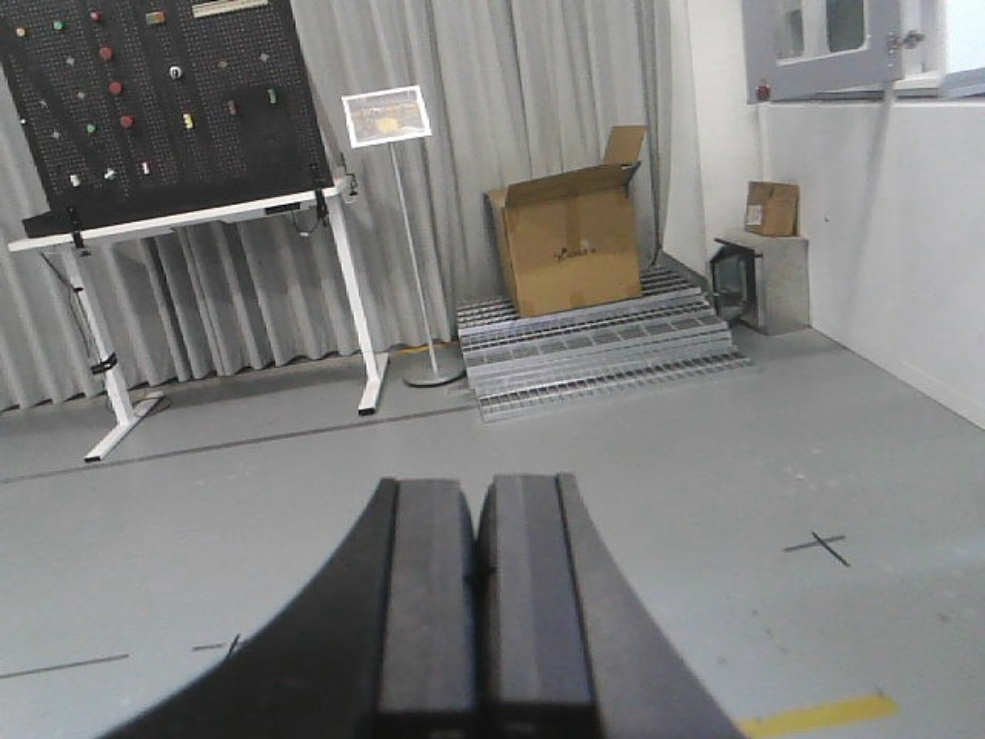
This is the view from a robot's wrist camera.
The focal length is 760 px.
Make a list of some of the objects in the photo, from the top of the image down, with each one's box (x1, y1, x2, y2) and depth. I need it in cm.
1. gray curtain: [0, 0, 666, 410], 327.9 cm
2. black pegboard: [0, 0, 329, 236], 254.6 cm
3. white sign stand: [342, 86, 465, 386], 276.6 cm
4. large cardboard box: [486, 126, 646, 317], 284.4 cm
5. white table frame: [9, 180, 388, 462], 308.6 cm
6. small cardboard box: [745, 182, 799, 237], 285.3 cm
7. metal grate platform: [459, 268, 753, 422], 273.1 cm

